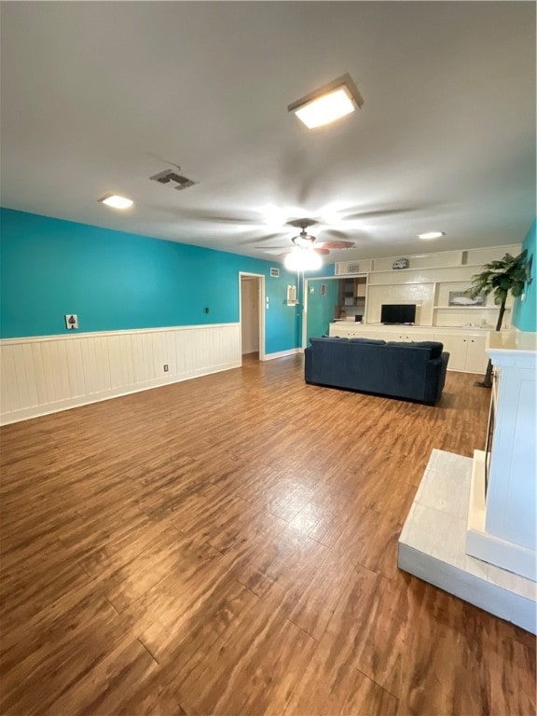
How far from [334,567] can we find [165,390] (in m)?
3.88

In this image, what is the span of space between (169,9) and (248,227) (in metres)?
2.98

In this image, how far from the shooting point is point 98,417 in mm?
3668

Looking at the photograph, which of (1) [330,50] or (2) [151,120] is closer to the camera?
(1) [330,50]

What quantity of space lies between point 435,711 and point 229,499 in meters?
1.42

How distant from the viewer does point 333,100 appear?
152 centimetres

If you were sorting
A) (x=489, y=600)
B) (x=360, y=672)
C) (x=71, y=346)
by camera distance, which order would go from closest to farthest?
(x=360, y=672), (x=489, y=600), (x=71, y=346)

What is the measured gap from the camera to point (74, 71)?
1.35 meters

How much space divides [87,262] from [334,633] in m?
4.58

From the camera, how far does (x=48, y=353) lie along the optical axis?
3705 mm

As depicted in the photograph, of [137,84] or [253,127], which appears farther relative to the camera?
[253,127]

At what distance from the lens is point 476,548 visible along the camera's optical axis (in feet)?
4.71

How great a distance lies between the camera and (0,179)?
249cm

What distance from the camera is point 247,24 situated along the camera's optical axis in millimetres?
1106

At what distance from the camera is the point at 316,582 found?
4.91 ft

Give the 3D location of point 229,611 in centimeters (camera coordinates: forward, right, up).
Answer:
(136, -18, -117)

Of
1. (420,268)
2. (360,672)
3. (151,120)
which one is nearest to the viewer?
(360,672)

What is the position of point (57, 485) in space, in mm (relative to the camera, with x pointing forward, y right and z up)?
(2299, -1647, -993)

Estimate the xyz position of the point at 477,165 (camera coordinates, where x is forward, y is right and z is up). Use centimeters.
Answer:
(228, 162, 149)

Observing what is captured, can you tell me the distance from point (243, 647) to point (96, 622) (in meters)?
0.67

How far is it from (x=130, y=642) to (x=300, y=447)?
6.20ft

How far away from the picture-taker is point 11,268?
334 centimetres

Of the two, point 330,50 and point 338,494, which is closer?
point 330,50
